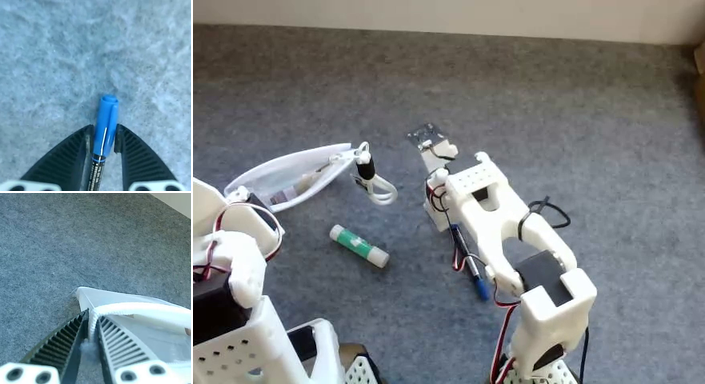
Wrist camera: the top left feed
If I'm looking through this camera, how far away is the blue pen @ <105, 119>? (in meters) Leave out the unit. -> 0.114
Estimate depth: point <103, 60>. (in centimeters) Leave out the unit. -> 11.2
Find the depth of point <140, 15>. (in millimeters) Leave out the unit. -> 102
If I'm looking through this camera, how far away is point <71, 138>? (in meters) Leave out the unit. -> 0.110
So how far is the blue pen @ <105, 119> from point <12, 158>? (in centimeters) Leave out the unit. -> 8.1
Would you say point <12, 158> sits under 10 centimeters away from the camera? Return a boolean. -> false
